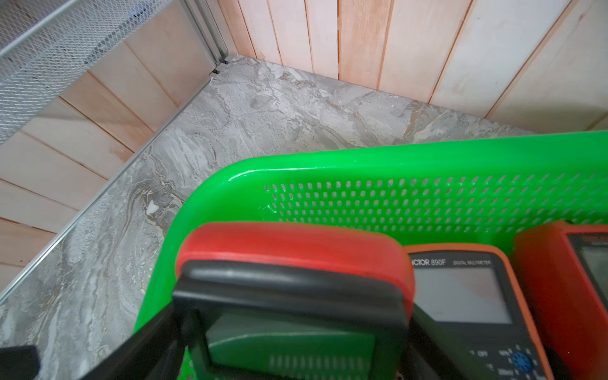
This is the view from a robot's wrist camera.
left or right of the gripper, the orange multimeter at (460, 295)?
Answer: I'd say right.
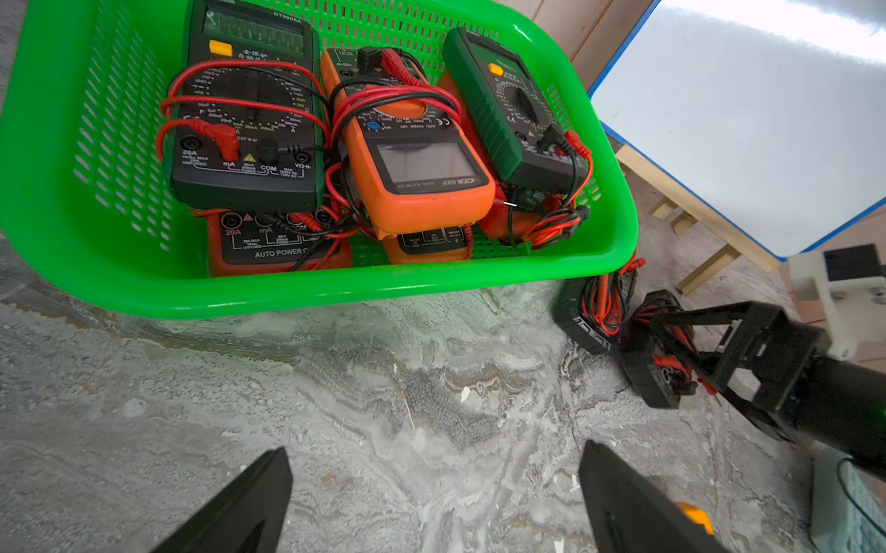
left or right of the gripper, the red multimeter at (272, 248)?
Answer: I'd say left.
